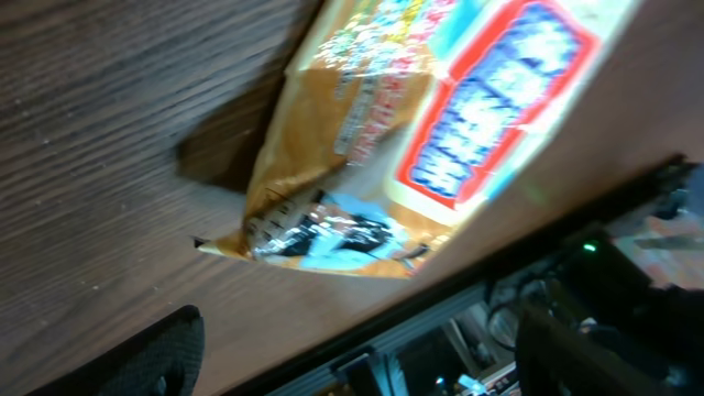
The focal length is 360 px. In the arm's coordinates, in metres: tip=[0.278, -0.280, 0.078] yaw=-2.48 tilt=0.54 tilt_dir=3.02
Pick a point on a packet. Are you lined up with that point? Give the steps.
Packet: at (441, 131)
Spot straight below the gripper: (290, 183)
Offset right in the image ≈ 0.060 m
Offset up in the image ≈ 0.009 m
Image right, in the arm's axes = (cos(yaw), sin(yaw)) = (cos(-2.48), sin(-2.48)) = (-0.789, -0.614)
Image up, in the arm's axes = (-sin(yaw), cos(yaw)) = (0.614, -0.789)
Move = offset right · image right + offset up · image up = 0.060 · (-0.789, -0.614) + 0.009 · (0.614, -0.789) = (-0.042, -0.044) m
New position = tip + move = (0.278, -0.280) + (-0.042, -0.044) = (0.236, -0.324) m
Length of the move = √((-0.042)² + (-0.044)²) = 0.061 m
Lined up (within 0.02 m)? 0.061 ≥ 0.02, so no
